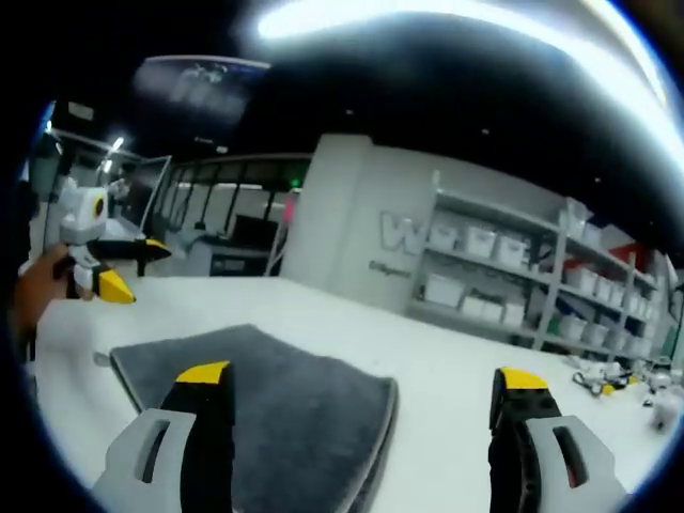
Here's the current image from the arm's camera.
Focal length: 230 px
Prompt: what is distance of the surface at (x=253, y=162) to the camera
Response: Estimated at 3.931 metres.

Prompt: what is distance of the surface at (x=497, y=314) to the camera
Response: Estimated at 2.156 metres.

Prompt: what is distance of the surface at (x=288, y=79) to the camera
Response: Estimated at 2.034 metres.

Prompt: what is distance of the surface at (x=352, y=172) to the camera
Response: Estimated at 2.888 metres.

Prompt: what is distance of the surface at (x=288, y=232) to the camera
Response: Estimated at 3.062 metres.

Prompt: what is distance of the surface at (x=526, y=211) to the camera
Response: Estimated at 2.369 metres.

